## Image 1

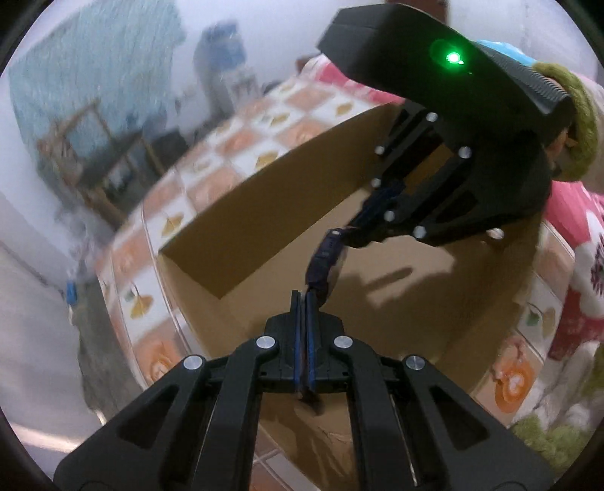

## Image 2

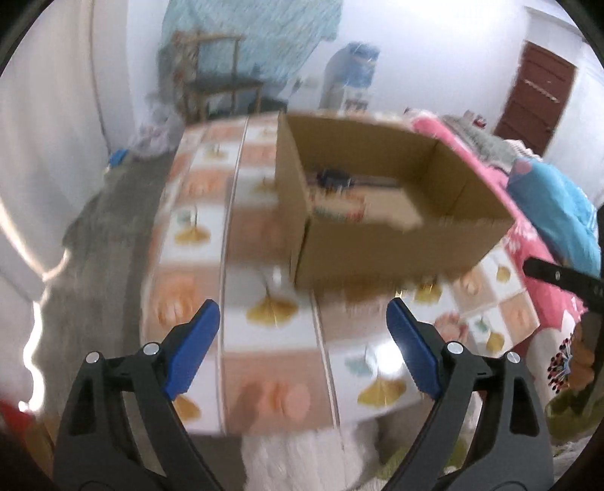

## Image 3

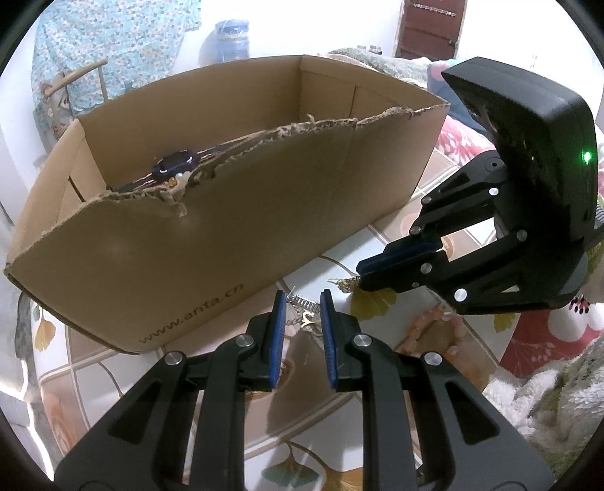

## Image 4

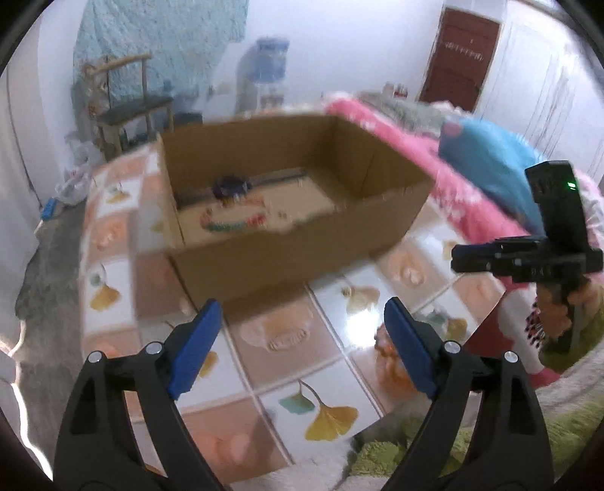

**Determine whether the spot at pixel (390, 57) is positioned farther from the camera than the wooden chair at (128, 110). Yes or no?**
yes

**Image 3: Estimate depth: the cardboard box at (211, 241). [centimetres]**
9.1 cm

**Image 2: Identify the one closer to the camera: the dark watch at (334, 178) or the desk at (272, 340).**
the desk

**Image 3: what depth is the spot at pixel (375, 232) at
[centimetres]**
19.7 cm

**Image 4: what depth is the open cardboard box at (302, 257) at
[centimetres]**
21.0 cm

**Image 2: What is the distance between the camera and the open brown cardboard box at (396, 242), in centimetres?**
20.0 cm

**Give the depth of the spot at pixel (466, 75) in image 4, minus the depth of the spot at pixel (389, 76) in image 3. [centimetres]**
150.1 cm

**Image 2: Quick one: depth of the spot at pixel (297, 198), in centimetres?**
19.9 cm

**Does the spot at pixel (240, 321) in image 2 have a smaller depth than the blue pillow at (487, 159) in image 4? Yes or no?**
yes

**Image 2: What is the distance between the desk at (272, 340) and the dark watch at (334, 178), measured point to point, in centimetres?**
27.2 cm

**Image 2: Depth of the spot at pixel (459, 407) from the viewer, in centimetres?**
4.1 cm

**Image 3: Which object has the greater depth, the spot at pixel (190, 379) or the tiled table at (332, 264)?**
the tiled table at (332, 264)

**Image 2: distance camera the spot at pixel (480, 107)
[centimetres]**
180.9 cm

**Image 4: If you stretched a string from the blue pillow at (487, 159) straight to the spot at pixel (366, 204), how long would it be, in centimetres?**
51.3 cm

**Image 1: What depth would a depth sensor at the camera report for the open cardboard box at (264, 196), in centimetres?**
22.8 cm

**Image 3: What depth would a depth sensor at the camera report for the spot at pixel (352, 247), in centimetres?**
18.6 cm

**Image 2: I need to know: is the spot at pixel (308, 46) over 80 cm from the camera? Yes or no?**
yes

